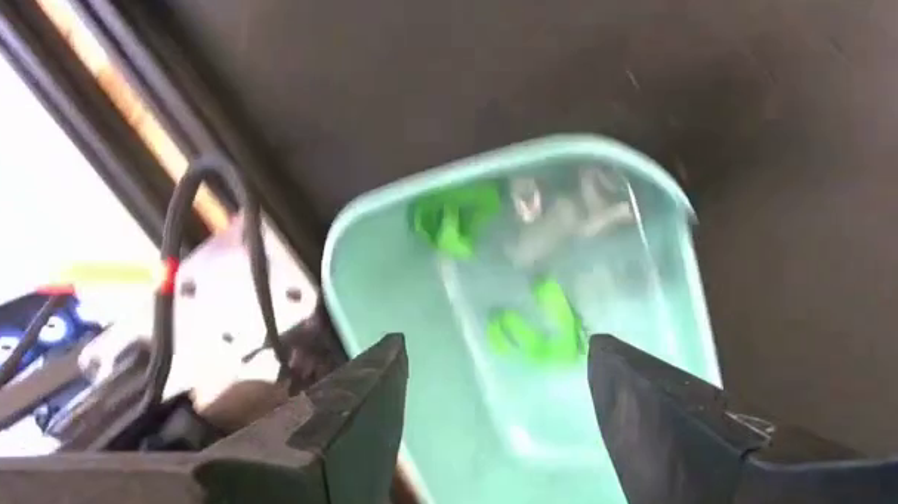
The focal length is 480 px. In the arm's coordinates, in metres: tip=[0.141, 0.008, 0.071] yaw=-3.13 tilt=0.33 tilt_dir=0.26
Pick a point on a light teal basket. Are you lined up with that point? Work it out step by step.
Light teal basket: at (505, 458)
Going straight down, the gripper lands at: (546, 246)
Offset right in the picture ≈ -0.009 m
Offset up in the picture ≈ -0.096 m
Picture right, in the arm's axes = (cos(yaw), sin(yaw)) = (cos(-3.13), sin(-3.13)) = (-1.000, -0.012)
Picture up, in the arm's axes = (-sin(yaw), cos(yaw)) = (0.012, -1.000)
Move = offset right × picture right + offset up × picture up = -0.009 × (-1.000, -0.012) + (-0.096) × (0.012, -1.000) = (0.008, 0.096) m
Goal = tip + move = (0.141, 0.008) + (0.008, 0.096) = (0.149, 0.104) m
Distance to move = √(0.008² + 0.096²) = 0.096 m
Lined up (within 0.02 m)? 0.096 ≥ 0.02, so no
